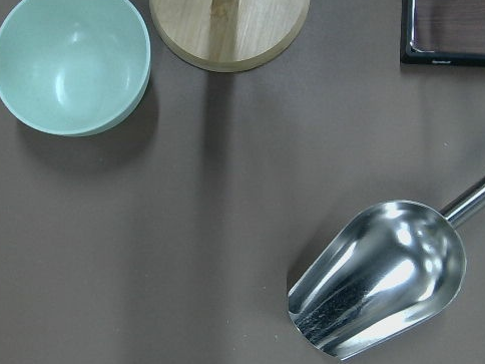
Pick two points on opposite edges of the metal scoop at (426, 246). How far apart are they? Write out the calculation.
Real size ≈ 8.4 cm
Opposite edges: (404, 201), (453, 299)
Size in the image = √((453 - 404)² + (299 - 201)²) = 110 px
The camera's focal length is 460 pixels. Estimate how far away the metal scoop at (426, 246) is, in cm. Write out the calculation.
Distance = focal length × real size / size in the image = 460 × 8.4 / 110 = 35.1 cm
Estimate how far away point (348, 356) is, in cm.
38.0
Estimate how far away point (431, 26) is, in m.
0.418
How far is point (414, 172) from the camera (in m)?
0.410
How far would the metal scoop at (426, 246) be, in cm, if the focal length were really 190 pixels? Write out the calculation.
Distance = focal length × real size / size in the image = 190 × 8.4 / 110 = 14.5 cm
